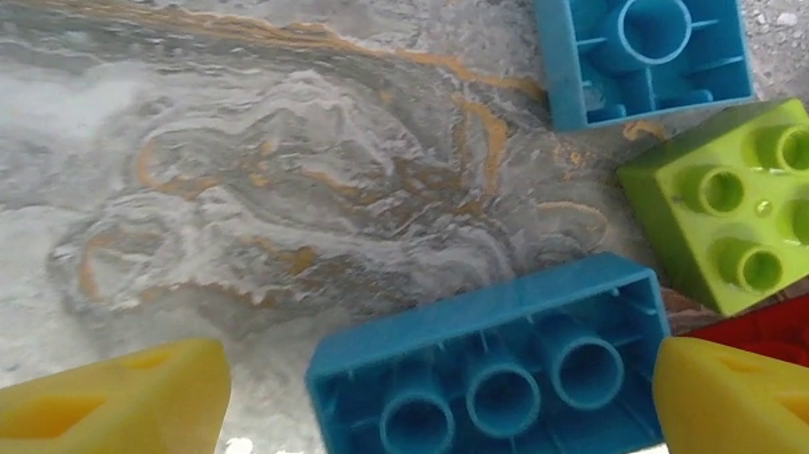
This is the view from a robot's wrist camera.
1. To find the red lego at <807, 330> in the image after spotting the blue brick at <637, 16>, should I look left or right?
Right
2. Drag the red lego at <807, 330> horizontally toward the nearest side edge of the frame. Which of its sides is at the front, right or left?
Right
